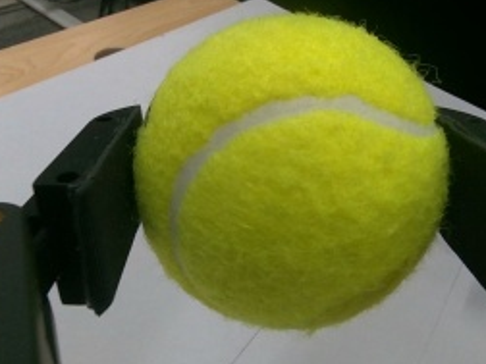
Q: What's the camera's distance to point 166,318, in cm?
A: 26.3 cm.
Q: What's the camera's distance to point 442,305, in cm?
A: 30.6 cm.
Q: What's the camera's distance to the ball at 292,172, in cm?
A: 7.4 cm.
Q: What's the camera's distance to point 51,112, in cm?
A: 37.6 cm.
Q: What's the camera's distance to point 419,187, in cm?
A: 8.1 cm.
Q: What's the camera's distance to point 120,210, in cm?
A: 9.3 cm.
